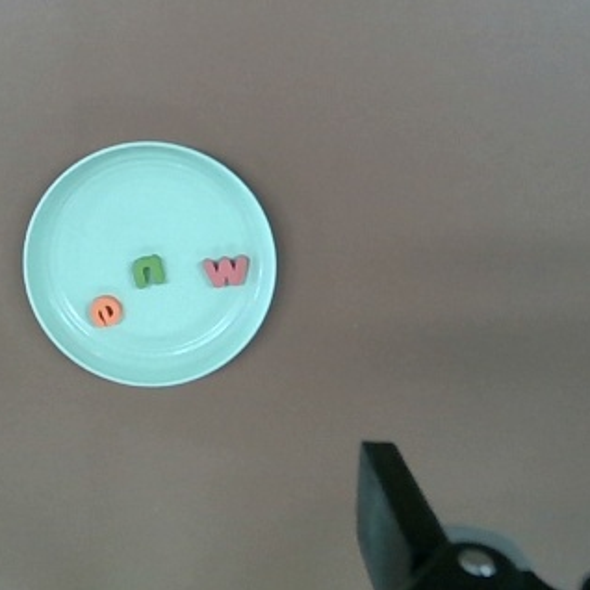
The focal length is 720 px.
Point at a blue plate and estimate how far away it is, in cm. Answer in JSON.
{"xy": [162, 212], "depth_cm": 57.5}
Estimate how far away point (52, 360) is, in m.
0.60
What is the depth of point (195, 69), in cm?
55.9
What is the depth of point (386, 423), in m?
0.60
